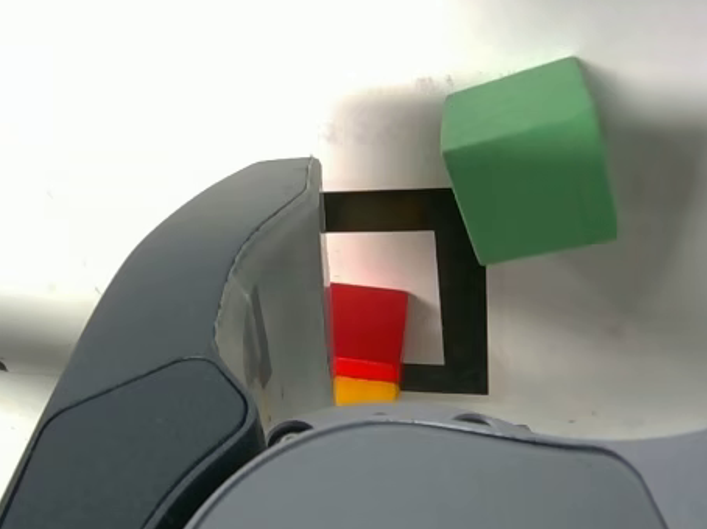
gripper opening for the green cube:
1.5 inches
